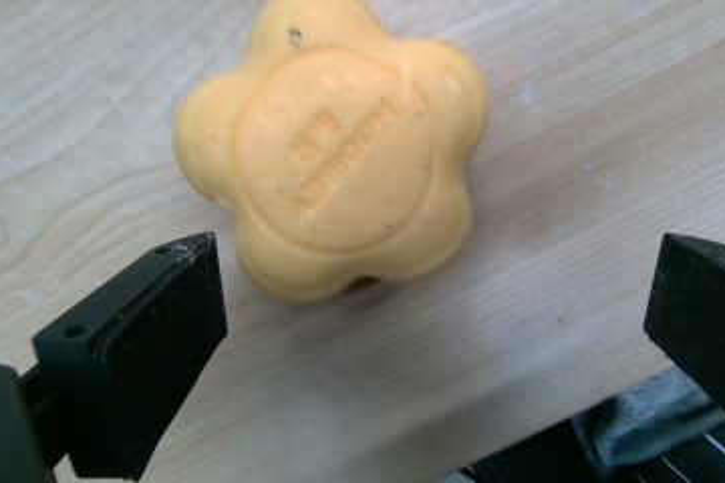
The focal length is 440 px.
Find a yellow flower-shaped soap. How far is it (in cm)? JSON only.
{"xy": [327, 135], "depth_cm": 8.1}
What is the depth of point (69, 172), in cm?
11.4
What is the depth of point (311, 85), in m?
0.079
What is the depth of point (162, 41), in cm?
10.8
